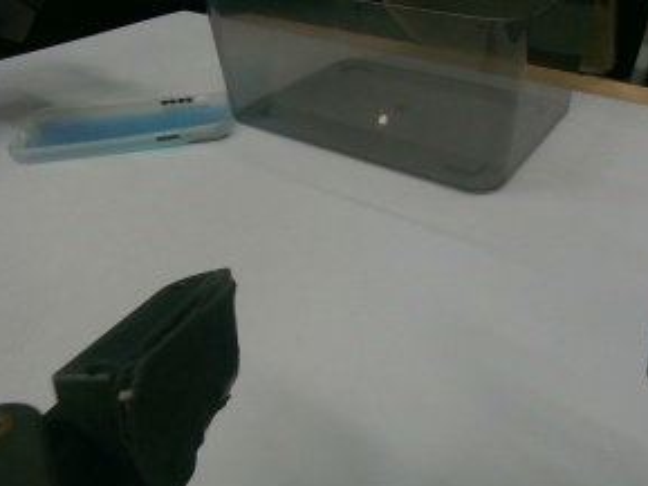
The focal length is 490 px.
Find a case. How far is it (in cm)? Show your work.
Location: (122, 124)
Edges: (17, 138), (231, 114)
Size in the image = sqrt((231 - 17)^2 + (138 - 114)^2) = 215 px
Physical size: about 15.4 cm
Depth = focal length * physical size / size in the image = 490 * 15.4 / 215 = 35.1 cm
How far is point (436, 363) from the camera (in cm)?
19.9
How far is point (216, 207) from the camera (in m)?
0.286
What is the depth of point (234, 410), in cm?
18.4
